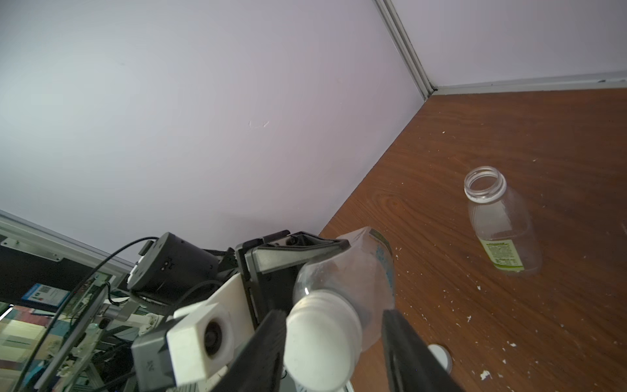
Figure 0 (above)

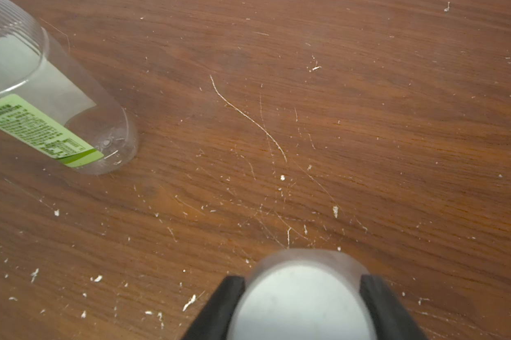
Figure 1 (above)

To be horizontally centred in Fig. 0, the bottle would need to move left.
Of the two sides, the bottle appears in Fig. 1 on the left.
